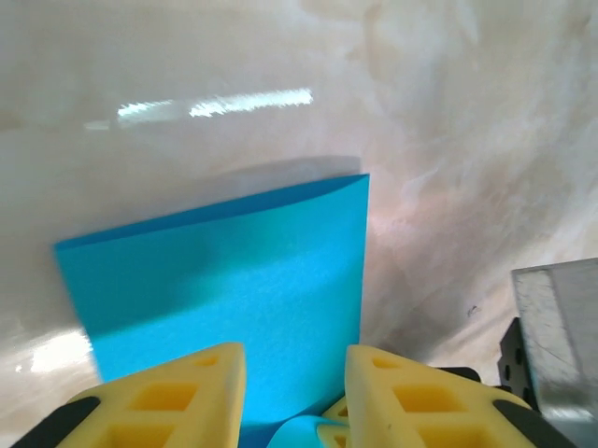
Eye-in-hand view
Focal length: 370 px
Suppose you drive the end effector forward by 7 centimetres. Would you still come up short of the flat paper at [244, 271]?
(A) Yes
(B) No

B

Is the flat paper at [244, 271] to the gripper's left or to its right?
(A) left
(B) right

A

